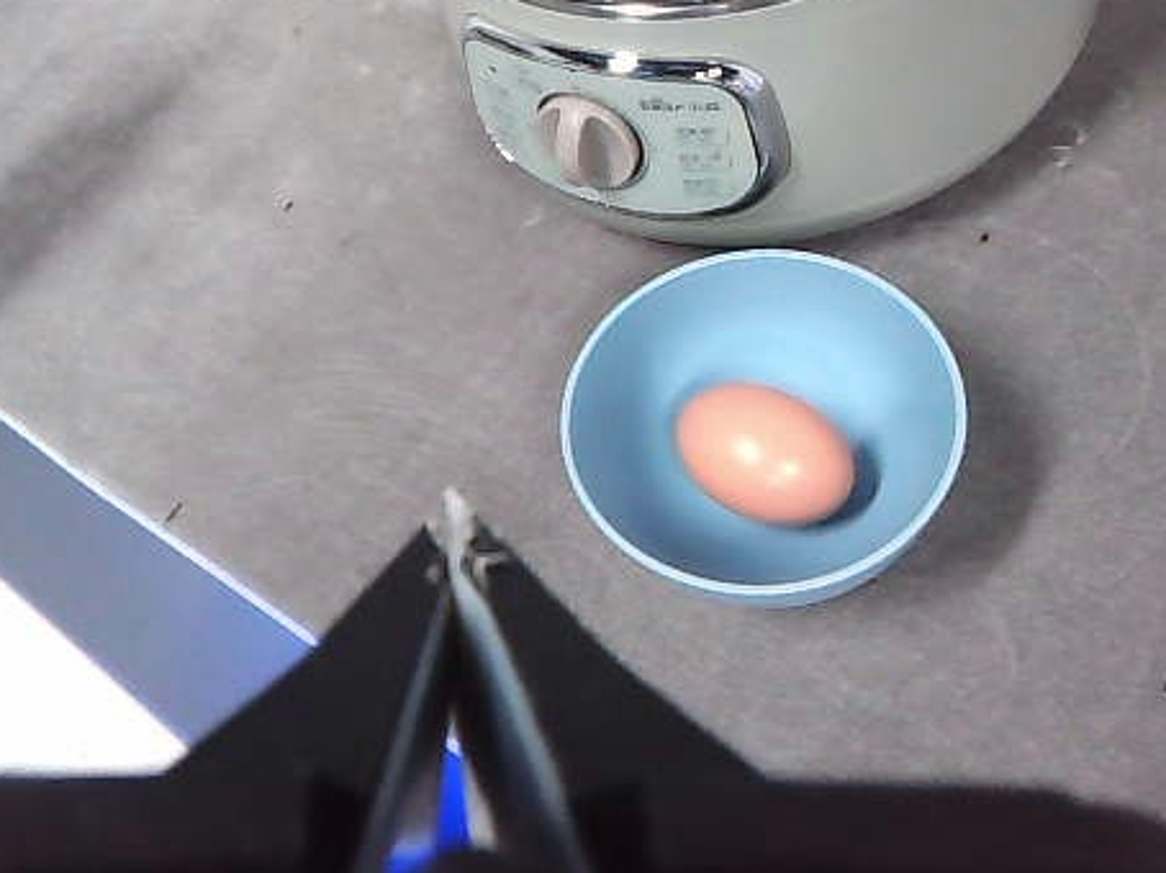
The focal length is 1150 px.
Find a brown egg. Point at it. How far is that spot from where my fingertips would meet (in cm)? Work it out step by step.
Where the fingertips would meet: pixel (456, 551), depth ≈ 13.4 cm
Brown egg: pixel (769, 450), depth ≈ 36.6 cm
Ahead = object depth - fingertip depth = 36.6 - 13.4 = 23.2 cm
Right of the fingertips ≈ 9.9 cm
Down from the fingertips ≈ 1.3 cm
Total distance = √(ahead² + right² + down²) = √(23.2² + 9.9² + 1.3²) = 25.3 cm
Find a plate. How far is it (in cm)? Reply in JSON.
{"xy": [643, 360], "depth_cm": 40.1}
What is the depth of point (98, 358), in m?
0.529
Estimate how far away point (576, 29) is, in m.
0.368
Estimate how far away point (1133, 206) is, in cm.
41.8
